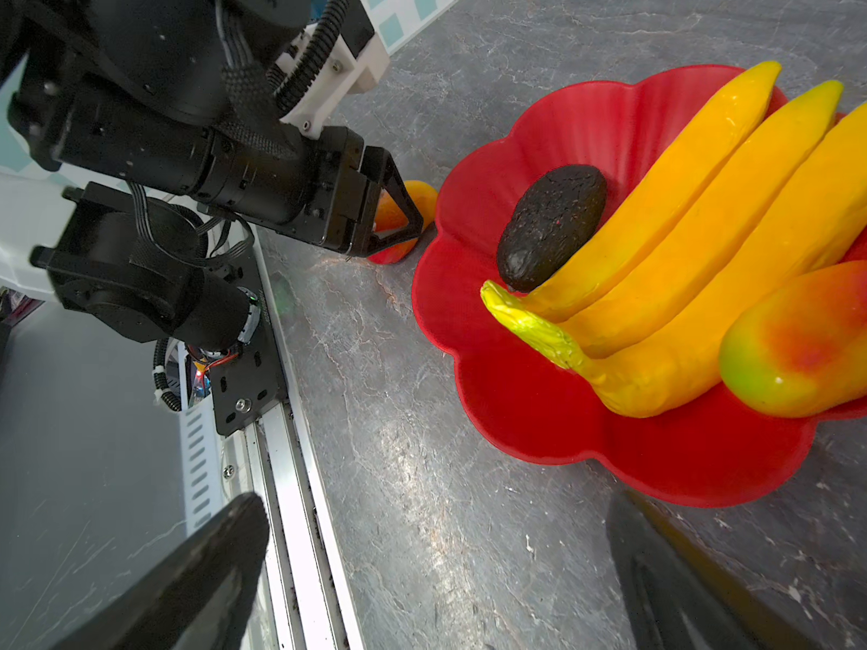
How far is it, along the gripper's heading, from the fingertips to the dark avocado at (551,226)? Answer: Approximately 0.168 meters.
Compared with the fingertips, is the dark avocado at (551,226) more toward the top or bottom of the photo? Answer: Top.
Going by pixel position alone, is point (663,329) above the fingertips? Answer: Yep.
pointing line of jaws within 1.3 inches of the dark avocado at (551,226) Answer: nope
